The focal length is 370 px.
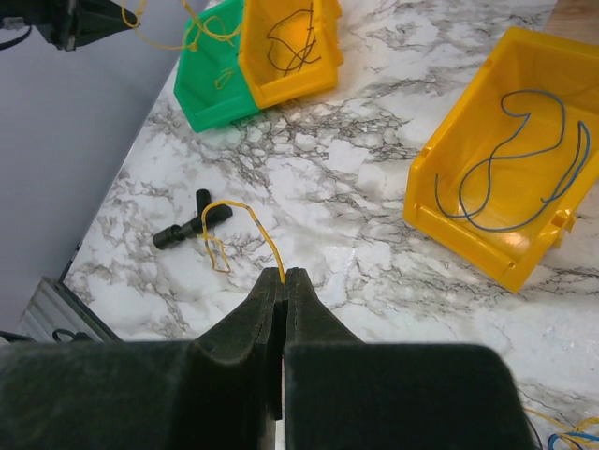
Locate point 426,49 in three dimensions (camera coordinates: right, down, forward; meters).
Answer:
(0.152, -0.216, 0.444)

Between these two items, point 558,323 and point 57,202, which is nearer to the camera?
point 558,323

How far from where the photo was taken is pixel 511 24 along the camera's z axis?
1.310ft

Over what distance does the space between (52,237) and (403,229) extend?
66.1cm

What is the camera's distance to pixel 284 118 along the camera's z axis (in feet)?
1.717

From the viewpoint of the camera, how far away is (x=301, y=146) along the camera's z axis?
492mm

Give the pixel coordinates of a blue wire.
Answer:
(505, 157)

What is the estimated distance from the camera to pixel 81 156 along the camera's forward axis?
0.691m

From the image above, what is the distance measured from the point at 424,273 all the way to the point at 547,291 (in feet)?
0.337

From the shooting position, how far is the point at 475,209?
1.154ft

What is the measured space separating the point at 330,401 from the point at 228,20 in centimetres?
64.6

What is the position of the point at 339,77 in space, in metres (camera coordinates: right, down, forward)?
(0.051, -0.203, 0.498)

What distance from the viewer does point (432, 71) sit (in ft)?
1.409

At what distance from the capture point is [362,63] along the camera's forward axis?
486 millimetres

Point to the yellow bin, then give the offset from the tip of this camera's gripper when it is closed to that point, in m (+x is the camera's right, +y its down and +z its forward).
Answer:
[449,202], offset (0.153, -0.045, 0.216)

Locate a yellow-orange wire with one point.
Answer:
(245, 208)

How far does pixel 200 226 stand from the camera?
1.692 feet

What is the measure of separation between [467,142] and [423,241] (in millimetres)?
103

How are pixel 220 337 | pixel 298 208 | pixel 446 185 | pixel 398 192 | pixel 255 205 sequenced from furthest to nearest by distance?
pixel 255 205
pixel 298 208
pixel 398 192
pixel 446 185
pixel 220 337

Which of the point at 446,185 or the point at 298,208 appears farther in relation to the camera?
the point at 298,208
